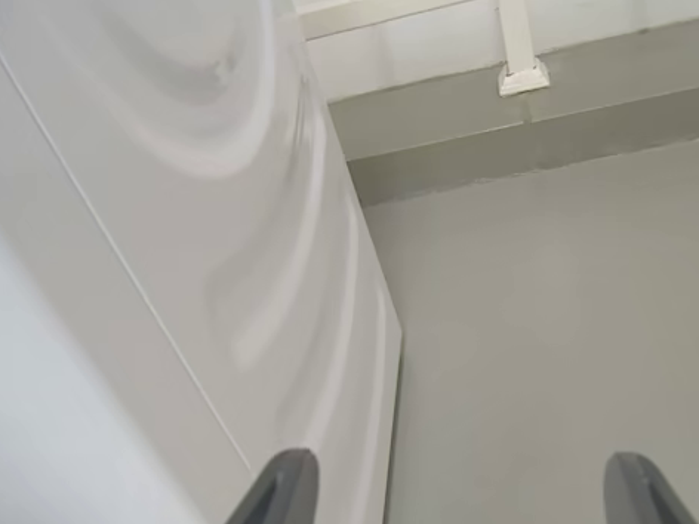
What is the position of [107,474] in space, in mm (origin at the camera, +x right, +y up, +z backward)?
(-98, -87, -299)

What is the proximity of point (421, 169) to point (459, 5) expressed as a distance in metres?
0.228

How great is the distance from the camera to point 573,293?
0.750 metres

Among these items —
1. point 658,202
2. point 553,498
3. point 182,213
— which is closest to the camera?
point 182,213

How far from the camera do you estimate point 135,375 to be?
292mm

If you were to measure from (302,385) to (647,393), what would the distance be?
0.325 metres

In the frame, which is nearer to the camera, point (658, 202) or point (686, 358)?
point (686, 358)

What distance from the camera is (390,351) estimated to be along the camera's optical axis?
0.705 meters

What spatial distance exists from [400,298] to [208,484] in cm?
52.8

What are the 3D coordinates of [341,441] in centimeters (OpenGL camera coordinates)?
(-0.6, -12.8, -50.8)

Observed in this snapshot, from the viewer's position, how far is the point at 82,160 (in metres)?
0.287

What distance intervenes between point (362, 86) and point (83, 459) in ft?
2.971

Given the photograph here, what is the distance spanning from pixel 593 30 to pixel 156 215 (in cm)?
95.8

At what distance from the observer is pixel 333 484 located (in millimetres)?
476

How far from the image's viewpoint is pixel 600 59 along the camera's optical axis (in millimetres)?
1065

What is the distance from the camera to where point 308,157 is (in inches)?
21.88

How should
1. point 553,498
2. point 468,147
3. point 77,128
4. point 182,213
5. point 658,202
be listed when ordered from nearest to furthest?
point 77,128, point 182,213, point 553,498, point 658,202, point 468,147

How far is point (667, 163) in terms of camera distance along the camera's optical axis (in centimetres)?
90.4

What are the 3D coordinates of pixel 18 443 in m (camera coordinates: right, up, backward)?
(-0.130, -0.072, -0.294)

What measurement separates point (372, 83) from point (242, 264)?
0.768 m

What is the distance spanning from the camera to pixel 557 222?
86.8cm

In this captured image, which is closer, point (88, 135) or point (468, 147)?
point (88, 135)

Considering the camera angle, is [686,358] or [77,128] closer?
[77,128]
